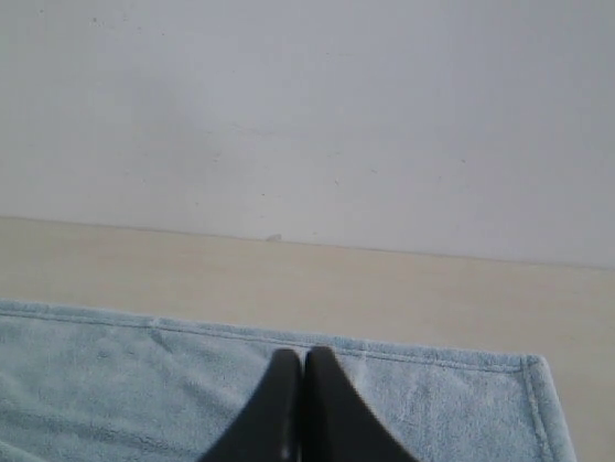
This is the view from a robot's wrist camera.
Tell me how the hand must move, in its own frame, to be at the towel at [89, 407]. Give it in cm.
17 cm left, 20 cm down, 26 cm forward
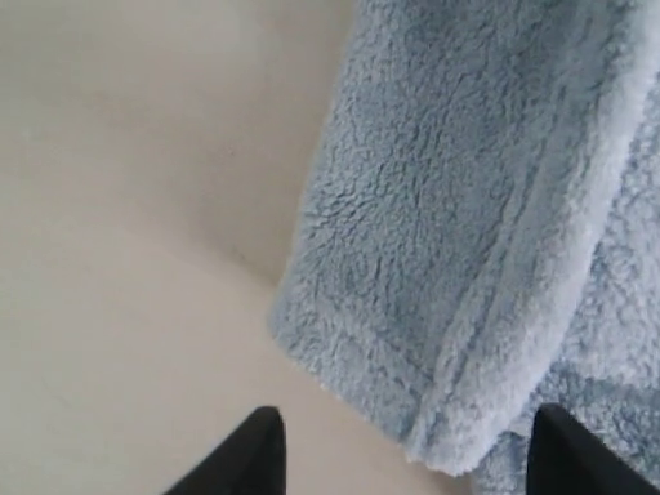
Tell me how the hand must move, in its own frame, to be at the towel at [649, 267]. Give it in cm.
6 cm right, 2 cm up, 3 cm forward
